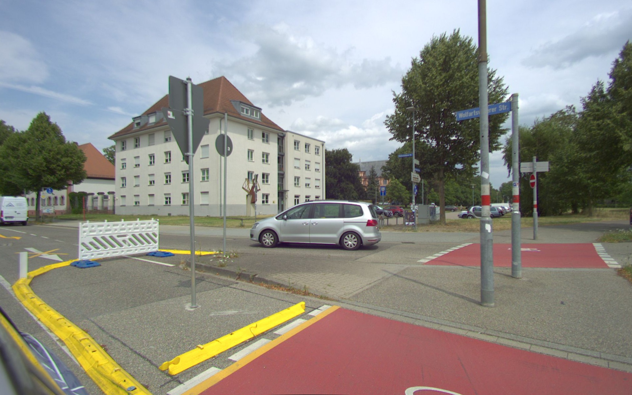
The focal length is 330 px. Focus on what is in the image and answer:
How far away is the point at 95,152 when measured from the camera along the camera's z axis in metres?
67.0

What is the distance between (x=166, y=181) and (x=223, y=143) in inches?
1556

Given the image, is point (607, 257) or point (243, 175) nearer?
point (607, 257)

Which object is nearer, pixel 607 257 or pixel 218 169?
pixel 607 257

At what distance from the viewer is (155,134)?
146 feet

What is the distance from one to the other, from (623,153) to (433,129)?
11426mm

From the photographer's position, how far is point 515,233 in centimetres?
1674

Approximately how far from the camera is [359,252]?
34.3ft

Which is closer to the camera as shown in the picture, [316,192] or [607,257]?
[607,257]

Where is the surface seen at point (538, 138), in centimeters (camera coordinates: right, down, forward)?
(2351, -585, 3400)

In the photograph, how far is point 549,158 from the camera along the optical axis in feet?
104

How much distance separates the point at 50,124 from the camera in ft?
116

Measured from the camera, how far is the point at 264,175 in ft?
145

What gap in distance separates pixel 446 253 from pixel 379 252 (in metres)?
2.03

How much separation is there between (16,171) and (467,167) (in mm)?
42407

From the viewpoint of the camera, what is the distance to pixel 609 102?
1817 centimetres

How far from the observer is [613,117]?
17784 mm

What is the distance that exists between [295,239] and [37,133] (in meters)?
36.8

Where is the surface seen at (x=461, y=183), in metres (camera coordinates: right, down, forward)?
(10.08, -0.86, 21.97)

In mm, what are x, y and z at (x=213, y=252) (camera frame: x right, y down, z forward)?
(-3146, 1774, 10618)

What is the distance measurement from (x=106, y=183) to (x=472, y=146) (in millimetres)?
68092

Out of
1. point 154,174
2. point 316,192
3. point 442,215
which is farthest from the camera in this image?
point 316,192

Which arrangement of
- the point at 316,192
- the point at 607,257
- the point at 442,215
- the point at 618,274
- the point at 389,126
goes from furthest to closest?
the point at 316,192, the point at 442,215, the point at 389,126, the point at 607,257, the point at 618,274
